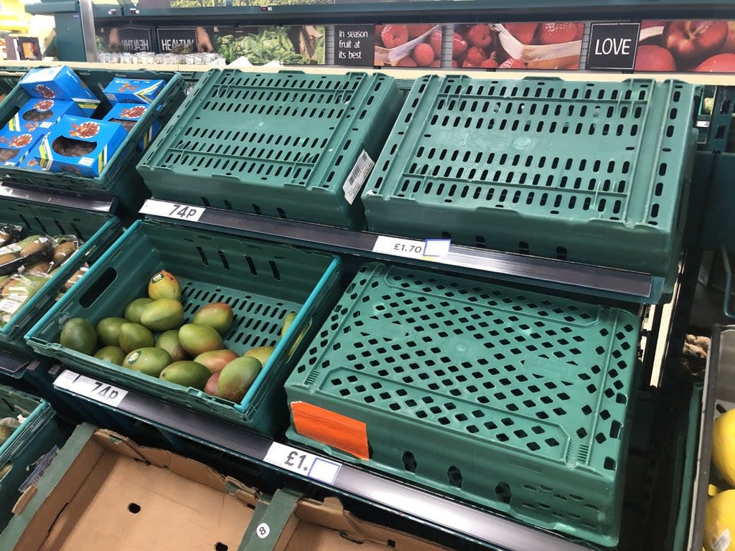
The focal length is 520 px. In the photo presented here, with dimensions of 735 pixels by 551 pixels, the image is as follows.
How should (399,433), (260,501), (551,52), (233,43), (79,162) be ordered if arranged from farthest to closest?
(233,43), (551,52), (79,162), (260,501), (399,433)

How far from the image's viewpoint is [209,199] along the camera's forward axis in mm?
1560

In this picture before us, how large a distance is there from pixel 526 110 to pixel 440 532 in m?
1.16

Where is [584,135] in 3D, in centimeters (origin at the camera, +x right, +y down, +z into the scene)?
(50, -32, 119)

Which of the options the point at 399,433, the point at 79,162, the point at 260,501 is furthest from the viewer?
the point at 79,162

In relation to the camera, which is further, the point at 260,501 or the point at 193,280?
the point at 193,280

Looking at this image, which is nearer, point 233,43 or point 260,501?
point 260,501

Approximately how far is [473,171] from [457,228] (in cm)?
14

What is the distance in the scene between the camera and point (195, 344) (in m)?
1.54

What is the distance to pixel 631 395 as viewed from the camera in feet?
3.85

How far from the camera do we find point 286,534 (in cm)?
128

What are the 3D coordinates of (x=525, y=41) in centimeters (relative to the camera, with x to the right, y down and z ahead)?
(92, -136, 304)

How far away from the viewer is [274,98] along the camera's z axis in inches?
63.2

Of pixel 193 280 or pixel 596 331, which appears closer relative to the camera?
pixel 596 331

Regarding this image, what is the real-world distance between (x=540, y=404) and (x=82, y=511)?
4.47ft

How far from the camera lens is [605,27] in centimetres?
279

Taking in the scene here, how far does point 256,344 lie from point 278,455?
0.50m

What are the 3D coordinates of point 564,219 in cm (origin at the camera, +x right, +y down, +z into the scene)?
(41, -11, 107)

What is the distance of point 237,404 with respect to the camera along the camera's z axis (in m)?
1.17

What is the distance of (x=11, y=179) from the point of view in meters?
2.00

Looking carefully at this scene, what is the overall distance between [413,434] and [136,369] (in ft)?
2.74

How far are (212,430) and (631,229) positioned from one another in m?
1.07

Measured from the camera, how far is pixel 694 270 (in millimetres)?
1400
